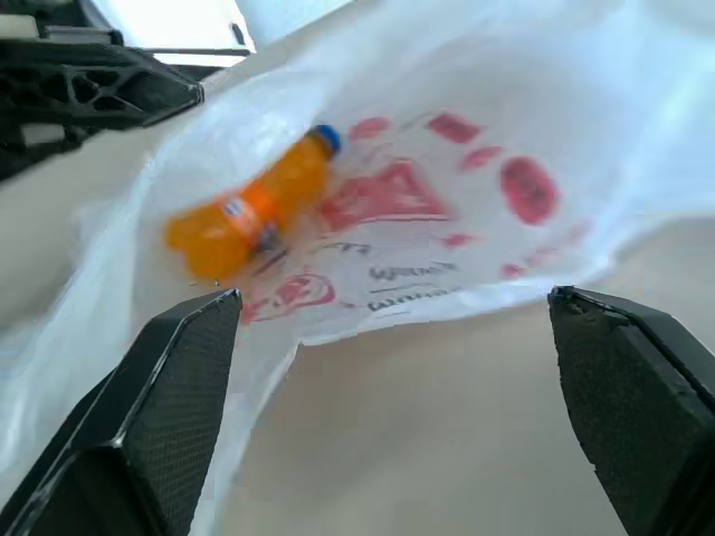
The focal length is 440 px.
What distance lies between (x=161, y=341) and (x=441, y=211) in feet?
0.670

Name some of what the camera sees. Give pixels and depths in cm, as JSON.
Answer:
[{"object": "orange bottle", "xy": [251, 207], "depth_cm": 27.0}]

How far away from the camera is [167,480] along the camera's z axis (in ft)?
0.206

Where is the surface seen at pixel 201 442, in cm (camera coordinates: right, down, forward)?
(-2.6, 3.0, 7.5)

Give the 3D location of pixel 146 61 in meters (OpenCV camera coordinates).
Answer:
(-0.063, -0.063, 0.134)

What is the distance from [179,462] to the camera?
67 mm

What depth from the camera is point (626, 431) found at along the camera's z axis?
0.070m

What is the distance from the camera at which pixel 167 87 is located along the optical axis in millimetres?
137

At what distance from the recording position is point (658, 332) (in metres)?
0.070

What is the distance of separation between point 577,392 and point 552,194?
0.536 feet

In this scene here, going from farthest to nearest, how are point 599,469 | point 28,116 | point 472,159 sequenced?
1. point 472,159
2. point 28,116
3. point 599,469

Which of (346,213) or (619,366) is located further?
(346,213)

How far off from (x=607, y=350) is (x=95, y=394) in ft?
0.272

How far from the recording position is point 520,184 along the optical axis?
0.235 meters

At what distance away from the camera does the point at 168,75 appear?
13.6cm

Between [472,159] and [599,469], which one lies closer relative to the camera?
[599,469]

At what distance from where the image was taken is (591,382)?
3.18 inches

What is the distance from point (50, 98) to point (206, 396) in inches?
4.78
